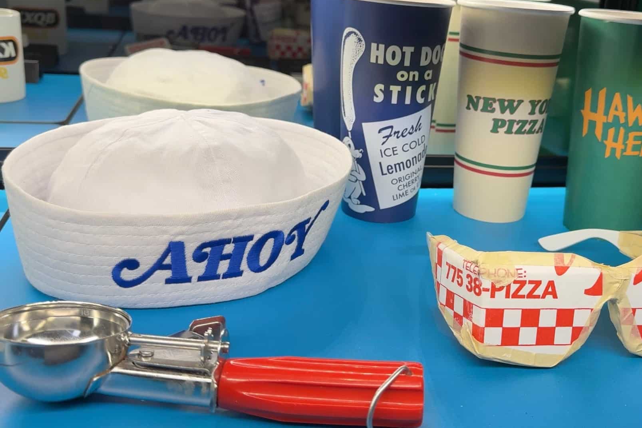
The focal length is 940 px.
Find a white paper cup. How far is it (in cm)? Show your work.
Pixel: (502, 102)
Endpoints: (485, 220), (517, 1)
Size in the image = sqrt((517 - 485)^2 + (220 - 1)^2) = 221 px
True size: about 16.9 cm
Depth = focal length * true size / size in the image = 940 * 16.9 / 221 = 71.9 cm
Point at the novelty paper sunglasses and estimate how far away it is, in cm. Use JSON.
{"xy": [576, 297], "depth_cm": 55.8}
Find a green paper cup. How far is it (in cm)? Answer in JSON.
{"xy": [622, 113], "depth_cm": 68.5}
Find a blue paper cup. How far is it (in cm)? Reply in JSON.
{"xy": [388, 98], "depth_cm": 69.4}
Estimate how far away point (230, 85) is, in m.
0.78
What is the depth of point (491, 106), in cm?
71.6
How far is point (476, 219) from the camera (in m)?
0.76
